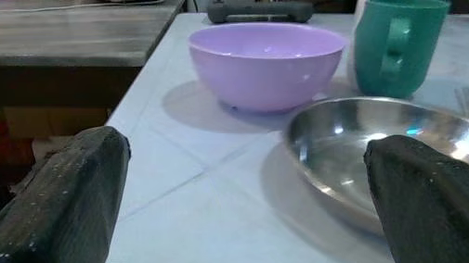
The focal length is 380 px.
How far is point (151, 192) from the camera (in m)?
0.25
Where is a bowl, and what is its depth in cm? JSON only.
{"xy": [258, 66], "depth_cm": 29.1}
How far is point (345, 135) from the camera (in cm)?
29.5
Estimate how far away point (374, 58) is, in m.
0.35
